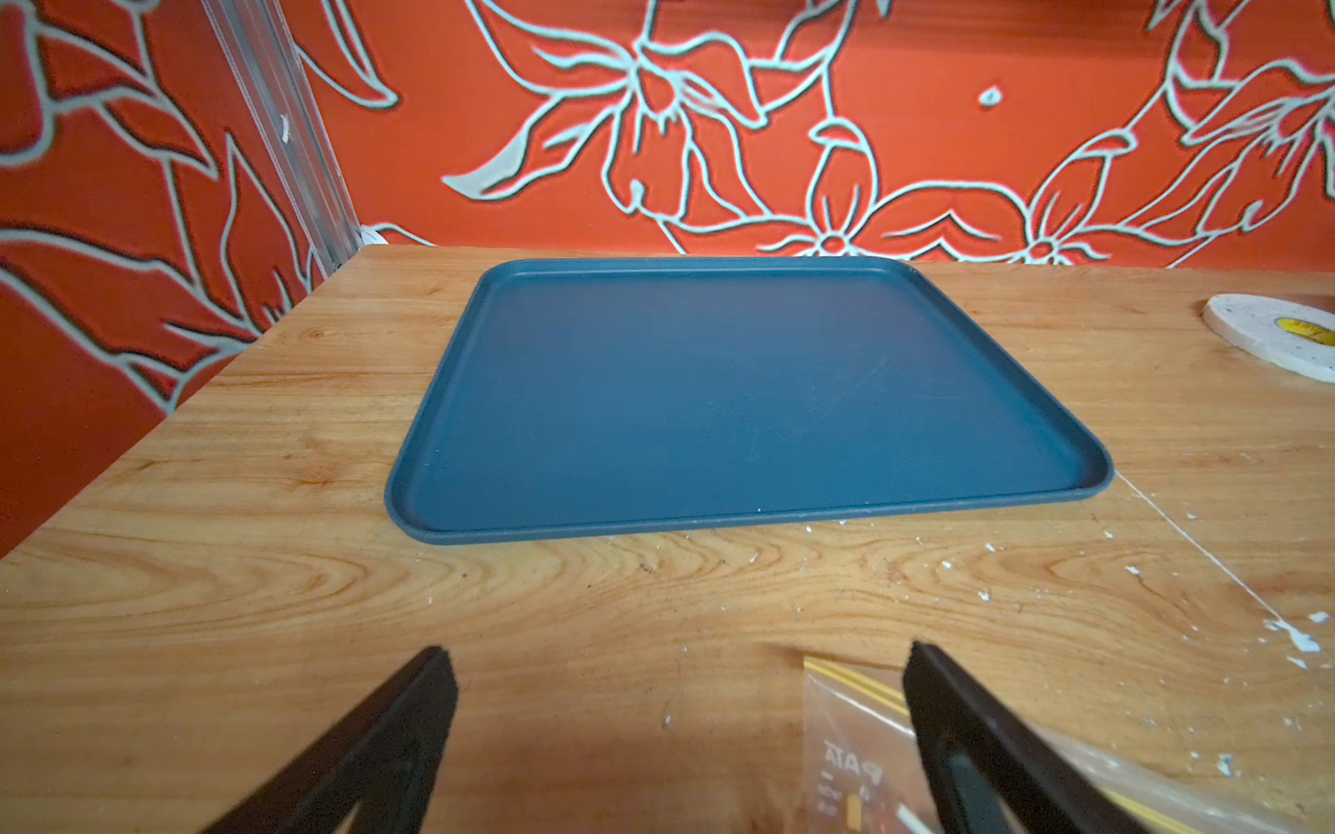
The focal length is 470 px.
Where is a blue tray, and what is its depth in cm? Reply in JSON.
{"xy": [674, 392], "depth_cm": 30.4}
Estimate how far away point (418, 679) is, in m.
0.08
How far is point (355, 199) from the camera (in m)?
0.46
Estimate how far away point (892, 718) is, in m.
0.17
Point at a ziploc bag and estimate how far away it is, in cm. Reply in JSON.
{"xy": [869, 794], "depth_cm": 15.4}
